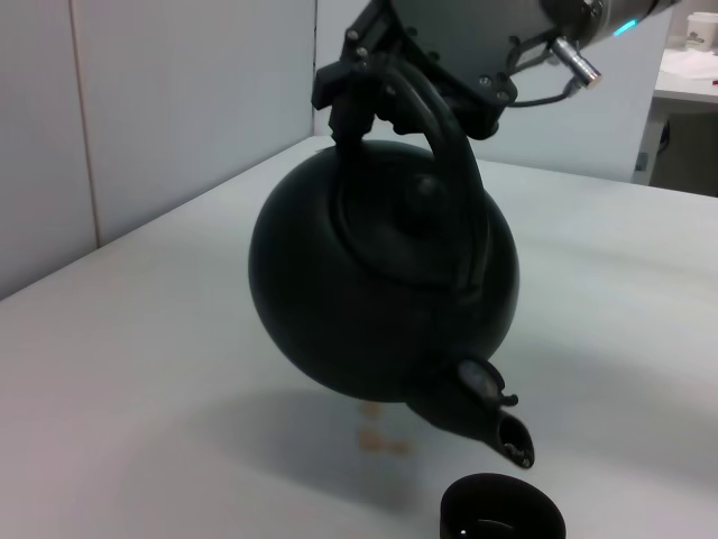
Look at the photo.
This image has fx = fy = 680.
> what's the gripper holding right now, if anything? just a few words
a black teapot by its handle
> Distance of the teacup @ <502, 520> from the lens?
30.8 centimetres
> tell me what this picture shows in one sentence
a robot gripper is holding a black teapot tilted with its spout over a black cup on a white table, with pale panels behind it.
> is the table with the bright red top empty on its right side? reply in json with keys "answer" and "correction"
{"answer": null, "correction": "the table top is white, not bright red"}
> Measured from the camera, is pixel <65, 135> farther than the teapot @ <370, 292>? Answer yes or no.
Yes
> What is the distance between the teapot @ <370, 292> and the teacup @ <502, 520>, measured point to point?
12.5 centimetres
